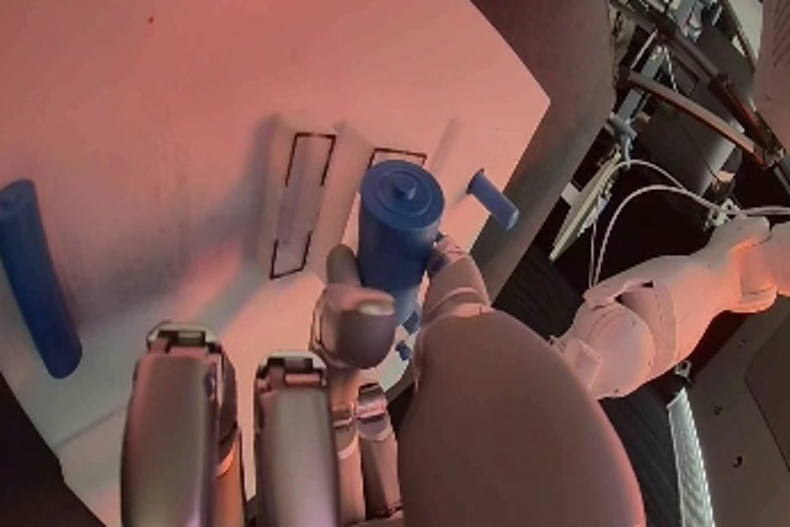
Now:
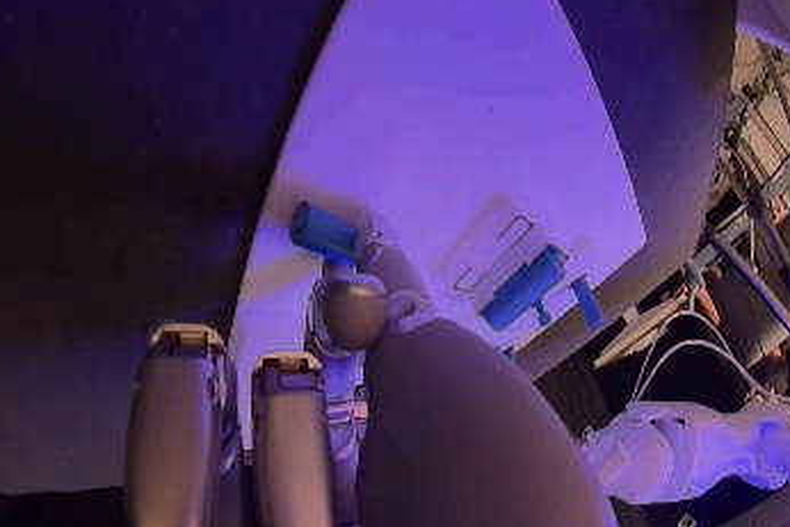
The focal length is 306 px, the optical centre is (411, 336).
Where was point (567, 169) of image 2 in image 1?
[368, 37]
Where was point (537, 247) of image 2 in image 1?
[364, 162]
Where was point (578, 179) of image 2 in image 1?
[398, 43]
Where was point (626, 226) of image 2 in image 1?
[520, 95]
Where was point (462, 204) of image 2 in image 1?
[216, 168]
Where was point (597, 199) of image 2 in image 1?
[448, 64]
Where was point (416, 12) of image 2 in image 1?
out of view
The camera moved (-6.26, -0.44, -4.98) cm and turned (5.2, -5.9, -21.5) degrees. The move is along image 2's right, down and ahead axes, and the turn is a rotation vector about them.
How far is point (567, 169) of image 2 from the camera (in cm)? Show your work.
In image 1: (368, 37)
Lens distortion: too large to triangulate
Depth by eye ≈ 15.3 cm
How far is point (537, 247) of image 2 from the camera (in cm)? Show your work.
In image 1: (364, 162)
Lens distortion: too large to triangulate
Depth by eye ≈ 17.2 cm
